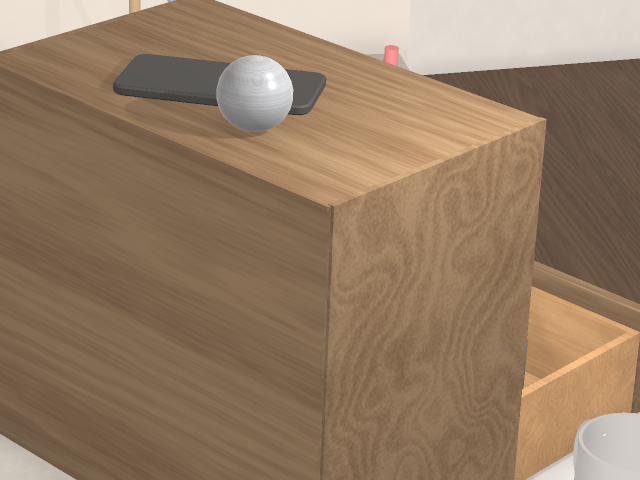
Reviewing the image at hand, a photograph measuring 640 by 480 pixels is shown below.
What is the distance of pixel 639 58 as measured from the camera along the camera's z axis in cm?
485.4

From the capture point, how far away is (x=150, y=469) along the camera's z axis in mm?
1665

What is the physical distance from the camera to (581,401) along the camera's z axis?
1.79m

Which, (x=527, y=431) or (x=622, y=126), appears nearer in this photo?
(x=527, y=431)

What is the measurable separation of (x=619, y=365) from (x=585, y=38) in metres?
3.05

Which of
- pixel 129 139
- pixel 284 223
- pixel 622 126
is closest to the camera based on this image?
pixel 284 223

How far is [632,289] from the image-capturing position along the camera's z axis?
12.336ft

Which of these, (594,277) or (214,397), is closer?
(214,397)

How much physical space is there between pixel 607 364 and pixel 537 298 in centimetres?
11.6

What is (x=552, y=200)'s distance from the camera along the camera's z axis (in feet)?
13.46

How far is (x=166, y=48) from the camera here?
1696 millimetres

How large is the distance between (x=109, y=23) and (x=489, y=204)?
0.39 metres

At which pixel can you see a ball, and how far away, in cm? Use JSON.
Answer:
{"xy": [254, 93], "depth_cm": 150.5}

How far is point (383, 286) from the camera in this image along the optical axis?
4.919 ft

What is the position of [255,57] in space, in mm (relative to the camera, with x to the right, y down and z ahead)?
(-48, -135, 1522)

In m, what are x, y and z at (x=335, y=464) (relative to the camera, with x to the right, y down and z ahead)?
(0.012, 0.167, 1.528)

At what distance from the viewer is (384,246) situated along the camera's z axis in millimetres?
1484

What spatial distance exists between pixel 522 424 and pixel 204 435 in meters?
0.29
